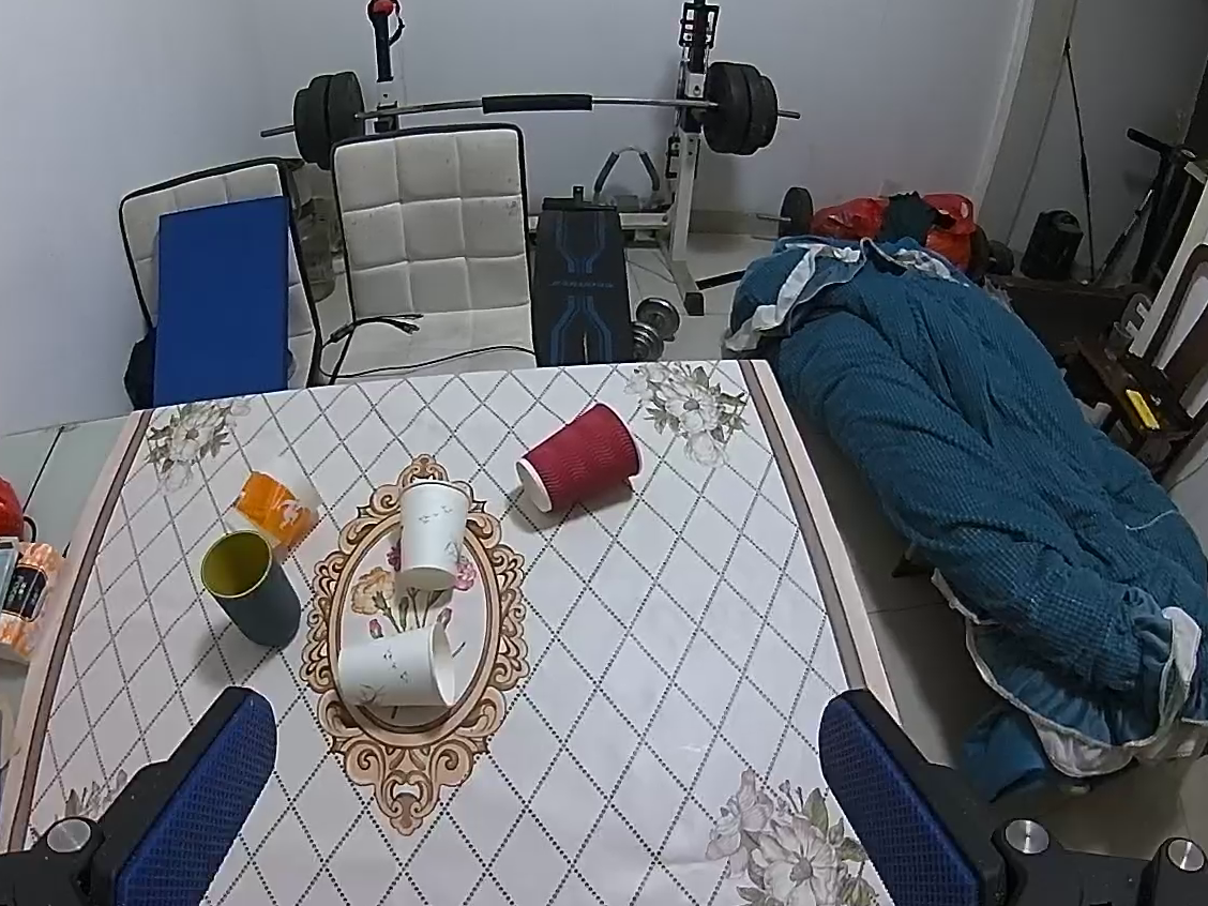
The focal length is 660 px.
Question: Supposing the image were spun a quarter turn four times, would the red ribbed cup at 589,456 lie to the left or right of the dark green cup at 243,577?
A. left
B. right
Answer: B

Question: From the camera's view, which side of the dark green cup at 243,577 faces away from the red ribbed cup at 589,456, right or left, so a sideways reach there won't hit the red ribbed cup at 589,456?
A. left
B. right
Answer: A

